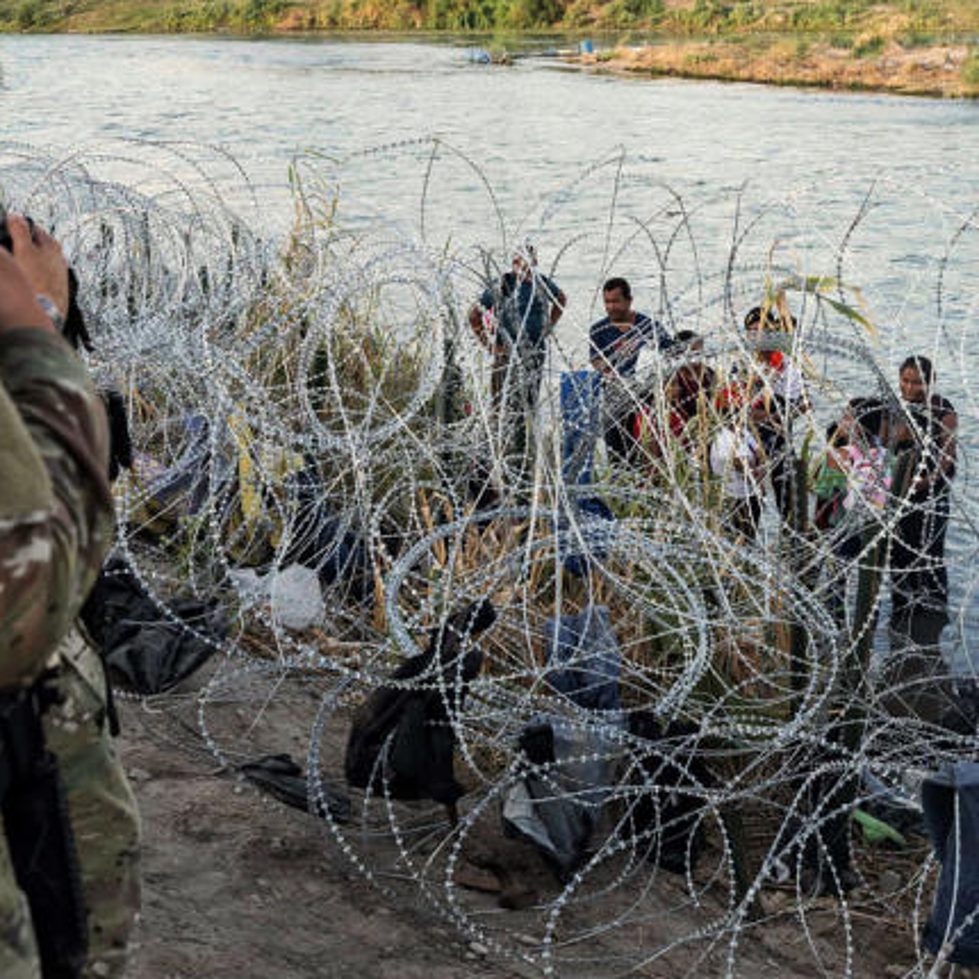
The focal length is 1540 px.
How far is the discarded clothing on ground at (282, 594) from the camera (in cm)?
472.7
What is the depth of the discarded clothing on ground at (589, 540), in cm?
441.8
